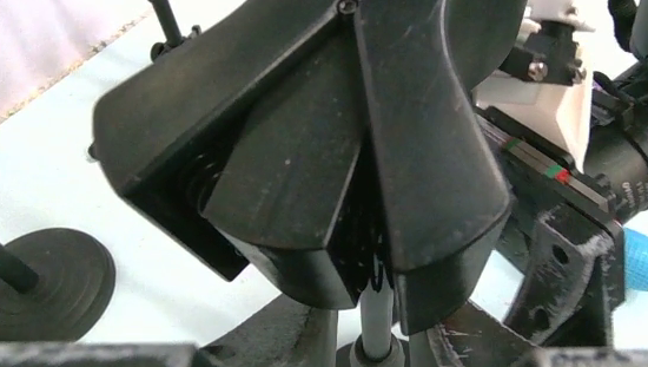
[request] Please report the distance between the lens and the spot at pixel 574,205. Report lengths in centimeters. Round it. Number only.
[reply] 16
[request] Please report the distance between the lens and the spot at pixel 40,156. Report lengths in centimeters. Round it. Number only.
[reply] 52
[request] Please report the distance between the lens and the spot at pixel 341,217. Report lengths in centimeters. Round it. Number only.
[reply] 7
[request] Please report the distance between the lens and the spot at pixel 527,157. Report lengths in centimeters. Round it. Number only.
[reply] 18
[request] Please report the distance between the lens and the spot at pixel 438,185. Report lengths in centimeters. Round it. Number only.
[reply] 7
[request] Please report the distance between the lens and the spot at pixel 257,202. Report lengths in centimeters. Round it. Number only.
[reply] 7
